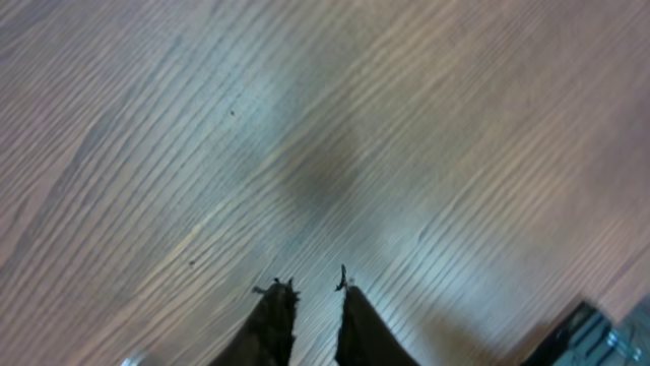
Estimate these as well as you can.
viewer distance to the point at column 70, row 145 = 27.6 cm
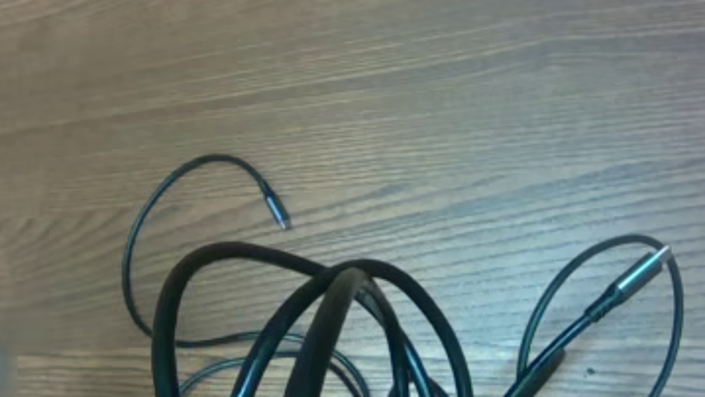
viewer distance to the point at column 383, row 168 = 49.4 cm
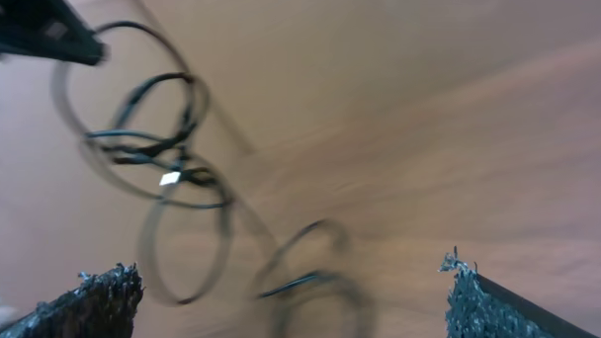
viewer distance to the point at column 84, row 233 = 81.6 cm
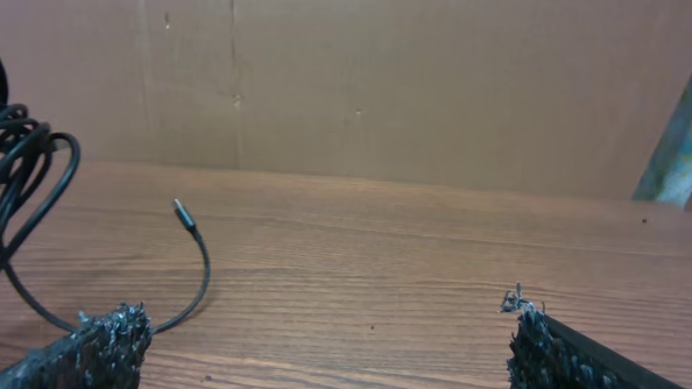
viewer distance to the point at column 30, row 282 = 35.6 cm
